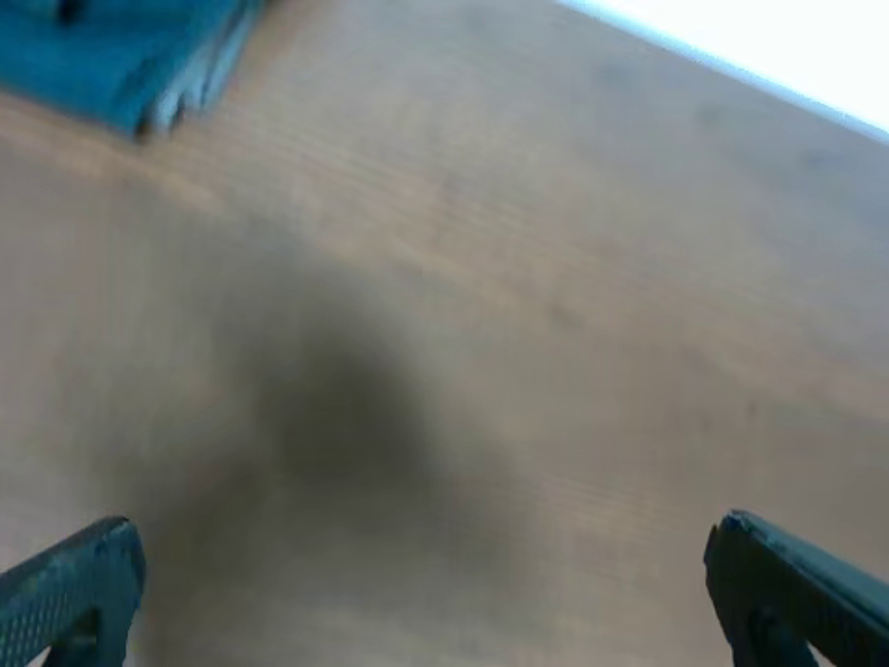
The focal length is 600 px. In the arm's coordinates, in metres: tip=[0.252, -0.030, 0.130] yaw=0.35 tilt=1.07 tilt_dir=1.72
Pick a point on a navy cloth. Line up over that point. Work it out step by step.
Navy cloth: at (91, 54)
Spot straight below the gripper: (283, 642)
Offset right in the image ≈ -0.121 m
Offset up in the image ≈ 0.221 m
Image right, in the arm's axes = (cos(yaw), sin(yaw)) = (cos(0.35), sin(0.35)) = (0.939, 0.343)
Image up, in the arm's axes = (-sin(yaw), cos(yaw)) = (-0.343, 0.939)
Move = offset right × image right + offset up × image up = -0.121 × (0.939, 0.343) + 0.221 × (-0.343, 0.939) = (-0.189, 0.166) m
New position = tip + move = (0.252, -0.030) + (-0.189, 0.166) = (0.063, 0.136) m
Distance to move = √((-0.189)² + 0.166²) = 0.252 m
Lined up already (within 0.02 m)? 0.252 ≥ 0.02, so no
